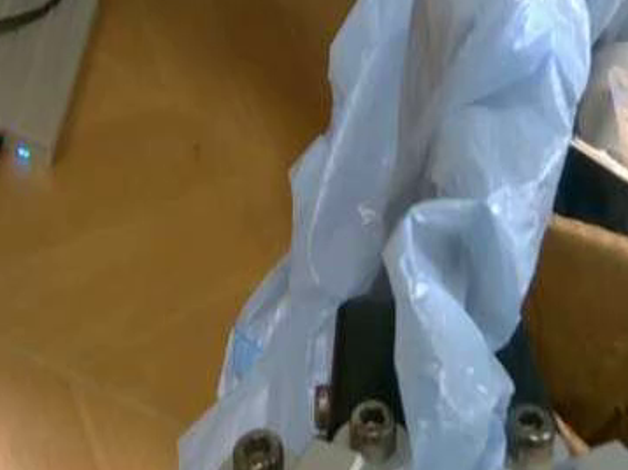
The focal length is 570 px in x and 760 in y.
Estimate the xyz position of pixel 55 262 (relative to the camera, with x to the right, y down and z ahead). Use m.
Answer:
(-0.376, 0.032, 0.883)

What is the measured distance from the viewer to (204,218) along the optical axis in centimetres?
99.5

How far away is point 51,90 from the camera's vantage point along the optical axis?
0.94 meters

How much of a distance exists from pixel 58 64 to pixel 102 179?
0.15 metres

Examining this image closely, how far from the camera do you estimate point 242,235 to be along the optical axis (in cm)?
101.0

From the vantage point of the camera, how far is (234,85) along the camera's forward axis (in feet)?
3.63

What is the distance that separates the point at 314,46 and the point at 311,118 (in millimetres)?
137

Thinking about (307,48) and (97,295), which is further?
(307,48)

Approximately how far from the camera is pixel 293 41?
1.20 metres

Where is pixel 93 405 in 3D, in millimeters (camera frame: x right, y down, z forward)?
(-309, 183, 837)

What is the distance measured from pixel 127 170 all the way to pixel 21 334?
25.0 centimetres

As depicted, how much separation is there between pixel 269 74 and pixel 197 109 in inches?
6.43

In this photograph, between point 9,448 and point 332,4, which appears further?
point 332,4

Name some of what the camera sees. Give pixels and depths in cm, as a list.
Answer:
- grey power brick (23, 74): 92.3 cm

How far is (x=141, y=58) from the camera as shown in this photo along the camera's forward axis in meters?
1.05

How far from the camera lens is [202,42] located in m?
1.11

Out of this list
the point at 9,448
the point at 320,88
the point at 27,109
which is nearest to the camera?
the point at 9,448

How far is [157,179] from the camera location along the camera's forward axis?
98.8 cm
